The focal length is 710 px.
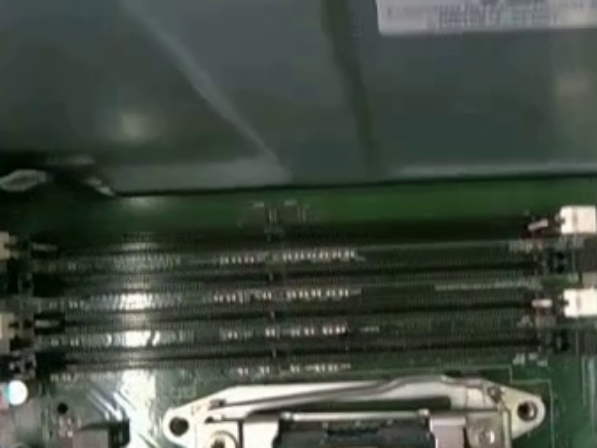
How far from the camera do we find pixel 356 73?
109mm

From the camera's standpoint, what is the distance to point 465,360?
182mm

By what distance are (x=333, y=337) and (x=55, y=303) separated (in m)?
0.075

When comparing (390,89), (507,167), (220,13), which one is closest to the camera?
(220,13)

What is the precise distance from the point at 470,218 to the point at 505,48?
0.091m

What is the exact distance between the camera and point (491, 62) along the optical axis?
104mm

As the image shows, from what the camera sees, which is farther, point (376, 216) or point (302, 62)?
point (376, 216)

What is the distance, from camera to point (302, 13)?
88 millimetres

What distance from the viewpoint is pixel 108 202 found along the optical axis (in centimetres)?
20.0

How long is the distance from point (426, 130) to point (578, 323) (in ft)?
0.214

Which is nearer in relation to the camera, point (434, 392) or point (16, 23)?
point (16, 23)

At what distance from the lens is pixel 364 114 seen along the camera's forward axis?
13.1 cm

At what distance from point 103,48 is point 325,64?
0.030 meters

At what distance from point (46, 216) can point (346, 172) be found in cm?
8.3

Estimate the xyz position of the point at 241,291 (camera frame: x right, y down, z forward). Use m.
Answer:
(-0.015, 0.018, 0.192)

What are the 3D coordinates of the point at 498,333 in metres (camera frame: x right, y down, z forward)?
(0.053, 0.029, 0.181)

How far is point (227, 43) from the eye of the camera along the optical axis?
0.098 meters

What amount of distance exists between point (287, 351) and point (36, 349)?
0.065 m

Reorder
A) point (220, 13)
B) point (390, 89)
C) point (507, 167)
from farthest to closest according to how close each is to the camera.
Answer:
point (507, 167) > point (390, 89) > point (220, 13)

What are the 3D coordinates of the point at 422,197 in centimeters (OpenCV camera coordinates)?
(3.4, -0.7, 18.9)

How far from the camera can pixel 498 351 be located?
181 millimetres

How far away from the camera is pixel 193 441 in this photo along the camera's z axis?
0.623 ft

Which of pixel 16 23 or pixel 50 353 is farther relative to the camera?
pixel 50 353
